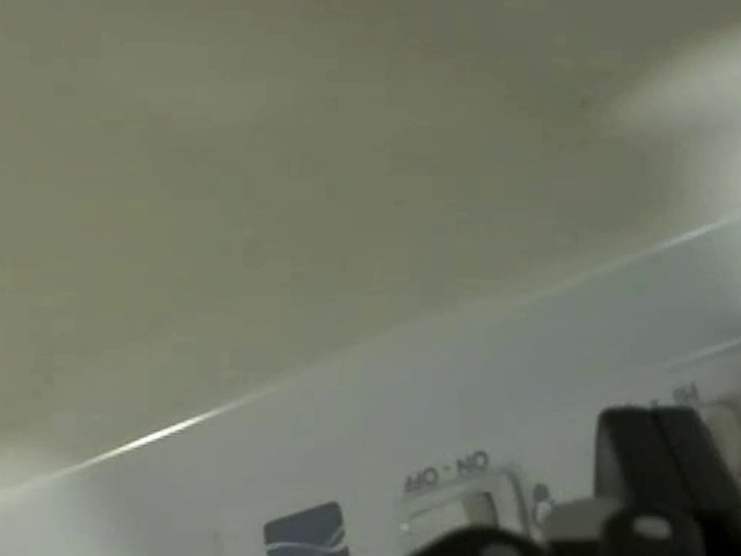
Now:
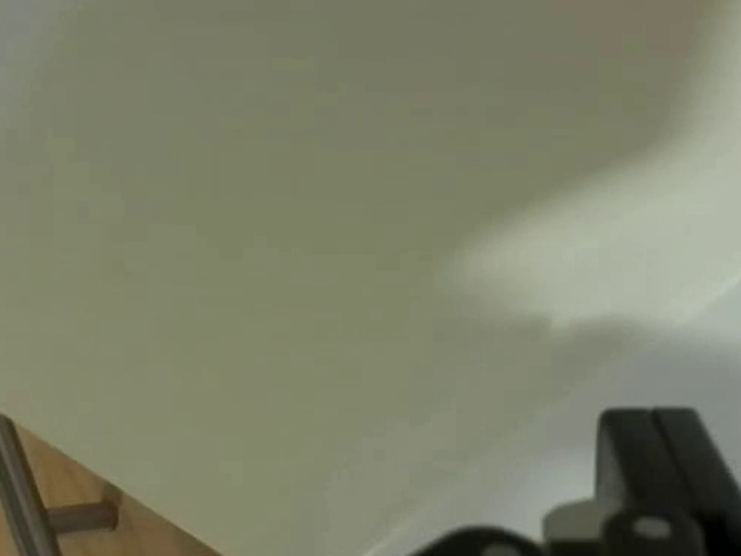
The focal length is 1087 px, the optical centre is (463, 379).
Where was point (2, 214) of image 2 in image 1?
out of view
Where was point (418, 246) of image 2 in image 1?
[65, 223]
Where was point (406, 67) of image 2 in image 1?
[43, 44]
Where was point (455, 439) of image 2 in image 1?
[116, 412]
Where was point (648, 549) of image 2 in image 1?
on the gripper
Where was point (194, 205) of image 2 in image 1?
out of view
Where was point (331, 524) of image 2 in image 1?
out of view
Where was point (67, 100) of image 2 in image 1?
out of view
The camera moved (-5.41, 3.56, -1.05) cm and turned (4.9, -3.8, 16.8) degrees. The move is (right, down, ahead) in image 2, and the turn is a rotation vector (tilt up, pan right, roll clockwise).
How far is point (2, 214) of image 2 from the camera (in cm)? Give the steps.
Same point in image 1: out of view, so can't triangulate
Depth ≈ 19.6 cm
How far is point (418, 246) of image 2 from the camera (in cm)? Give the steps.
Same point in image 1: (65, 223)
Lens distortion: small
Corrected for the turn = (65, 223) rotated by (-4.9, 3.8, -16.8) degrees = (132, 426)
Parallax in x = 132 − 418 = -286 px
Pixels from centre = 132 − 463 = -331 px
Depth = (focal length × move right − pixels from centre × move ahead) ÷ parallax = (1087 × (-5.41) − (-331) × (-1.05)) ÷ (-286) = (-5880.67 − 347.55) ÷ (-286) = -6228.22 ÷ (-286) = 21.8 cm
